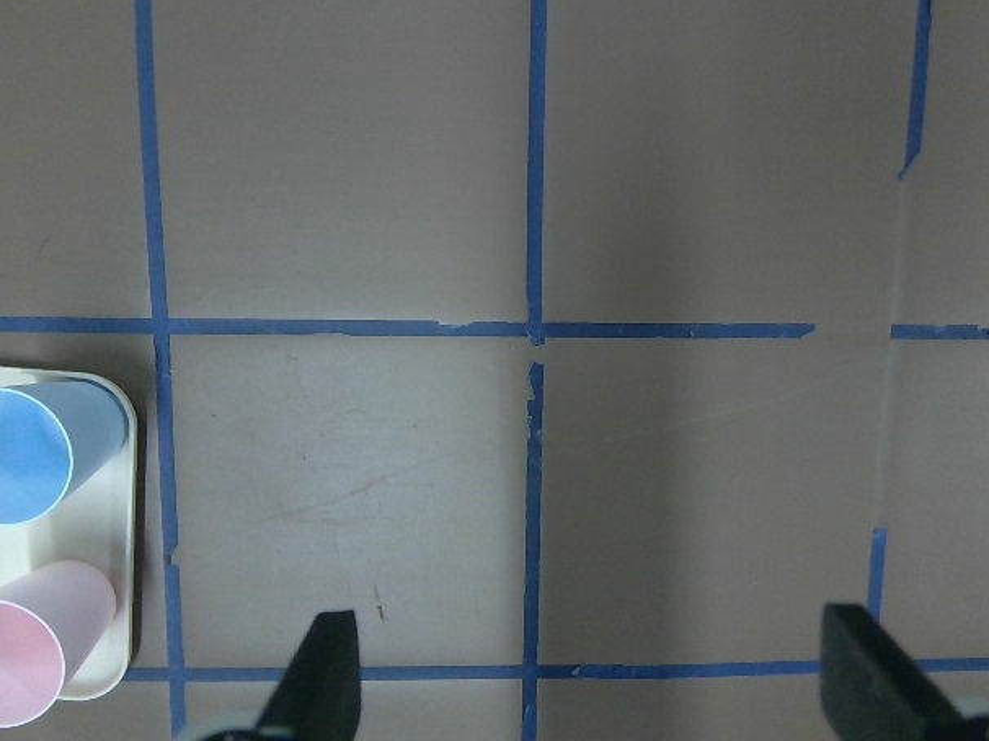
[INFO] the cup at (59, 609) camera distance: 43.8 cm
[INFO] the cup at (59, 609) lateral offset: Left: 28.6 cm
